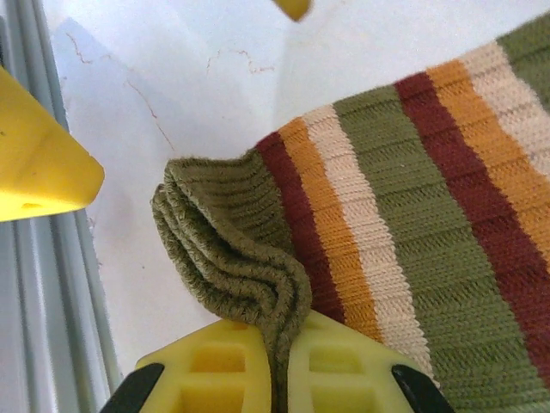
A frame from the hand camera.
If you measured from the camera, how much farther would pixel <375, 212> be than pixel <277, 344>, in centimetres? 2.8 cm
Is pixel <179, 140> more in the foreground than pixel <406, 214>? No
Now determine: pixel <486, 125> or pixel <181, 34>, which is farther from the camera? Pixel <181, 34>
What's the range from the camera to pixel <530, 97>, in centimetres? 9.3 cm
